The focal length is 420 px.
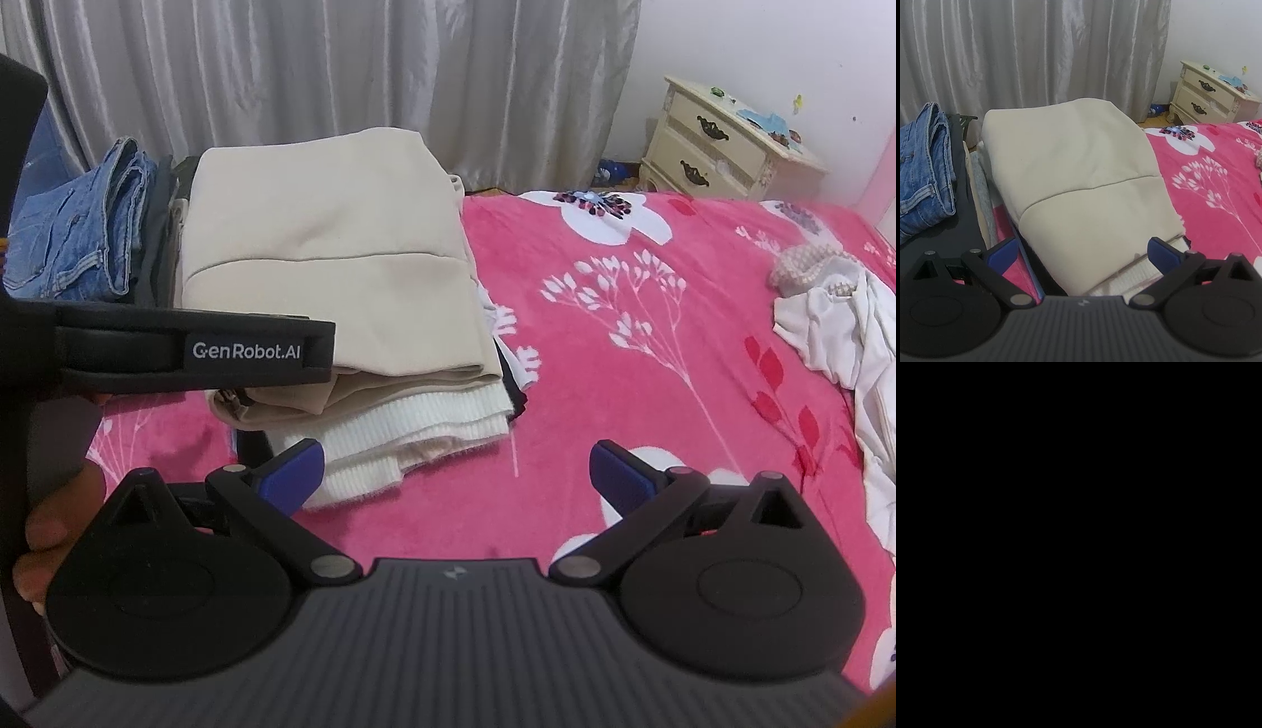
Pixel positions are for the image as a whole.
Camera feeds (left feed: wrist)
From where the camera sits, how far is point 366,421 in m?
0.289

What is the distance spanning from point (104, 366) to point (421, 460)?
0.804ft

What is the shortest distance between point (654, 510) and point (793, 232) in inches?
36.82

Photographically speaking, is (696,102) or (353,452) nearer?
(353,452)

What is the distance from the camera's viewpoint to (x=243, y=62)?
970mm

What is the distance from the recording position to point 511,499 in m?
0.325

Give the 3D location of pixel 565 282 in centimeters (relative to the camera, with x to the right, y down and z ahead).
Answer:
(12.4, -8.1, 48.0)

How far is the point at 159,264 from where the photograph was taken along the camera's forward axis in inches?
12.81

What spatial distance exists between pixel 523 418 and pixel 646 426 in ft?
0.407

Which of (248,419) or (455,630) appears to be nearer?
(455,630)

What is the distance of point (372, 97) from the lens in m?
1.163

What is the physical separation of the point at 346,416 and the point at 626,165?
5.945ft

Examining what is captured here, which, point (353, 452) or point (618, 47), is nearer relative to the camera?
point (353, 452)

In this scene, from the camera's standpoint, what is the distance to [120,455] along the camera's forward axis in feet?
0.971

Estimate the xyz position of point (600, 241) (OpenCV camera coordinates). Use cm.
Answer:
(19.3, -15.1, 53.7)

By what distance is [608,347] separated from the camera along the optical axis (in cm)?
42.7

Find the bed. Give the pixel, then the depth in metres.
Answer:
[701, 348], 0.439 metres

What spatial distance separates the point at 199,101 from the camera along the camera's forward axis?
1.002 meters
